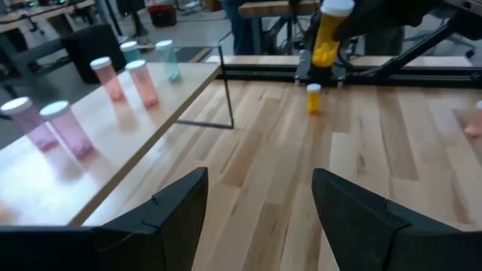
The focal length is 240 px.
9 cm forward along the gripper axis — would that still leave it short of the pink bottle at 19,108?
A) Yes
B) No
A
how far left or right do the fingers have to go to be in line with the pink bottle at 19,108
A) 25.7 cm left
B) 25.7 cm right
A
